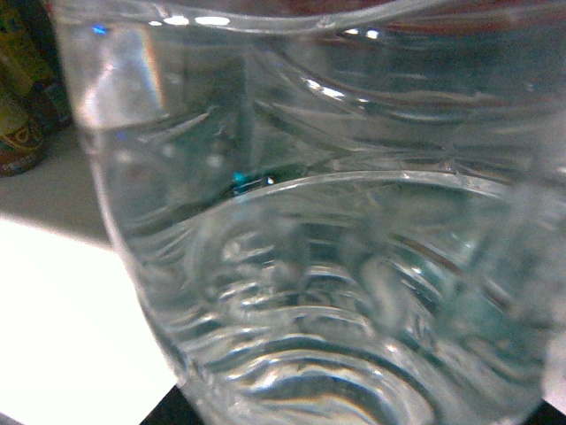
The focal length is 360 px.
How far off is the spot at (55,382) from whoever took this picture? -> I'd say 7.4 inches.
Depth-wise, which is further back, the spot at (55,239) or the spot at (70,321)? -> The spot at (55,239), it's more distant.
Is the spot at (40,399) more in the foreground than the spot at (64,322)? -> yes
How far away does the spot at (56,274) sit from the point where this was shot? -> 9.5 inches.
